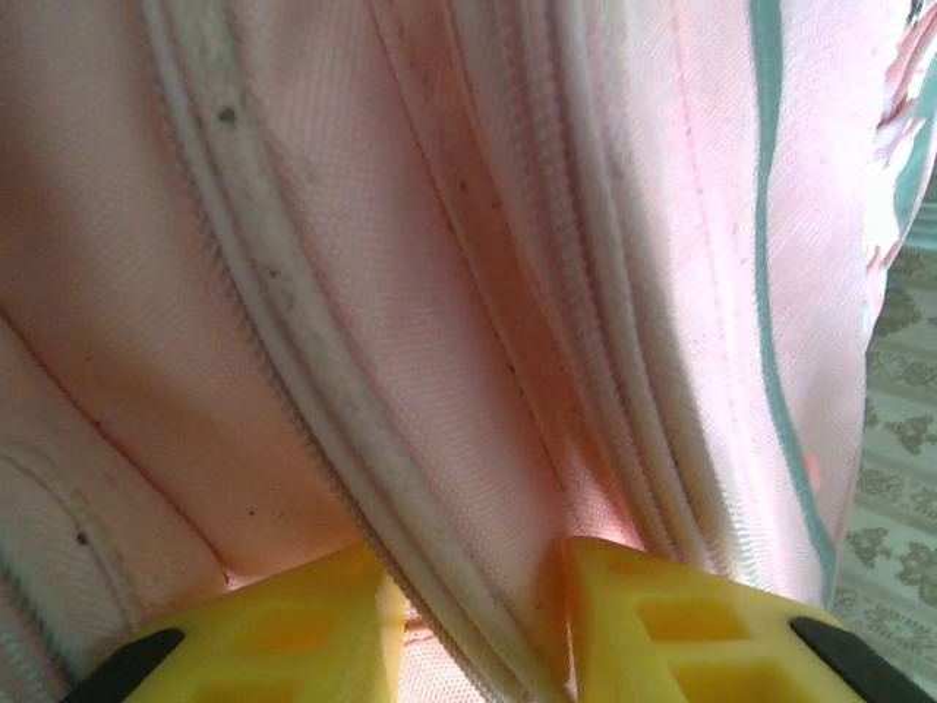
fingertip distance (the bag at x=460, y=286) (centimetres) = 4.7
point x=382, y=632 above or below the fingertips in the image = below
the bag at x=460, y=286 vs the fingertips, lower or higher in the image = higher
